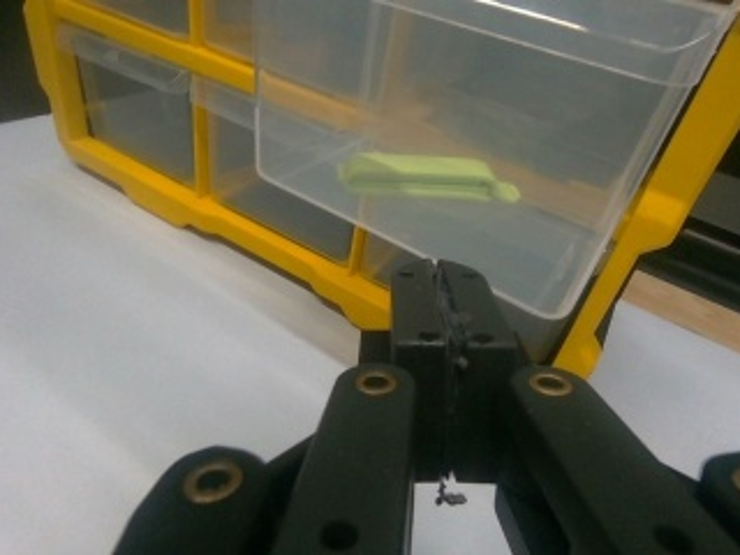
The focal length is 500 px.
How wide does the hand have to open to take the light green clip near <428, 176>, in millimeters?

12 mm

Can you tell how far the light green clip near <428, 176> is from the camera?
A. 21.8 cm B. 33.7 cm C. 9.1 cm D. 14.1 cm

D

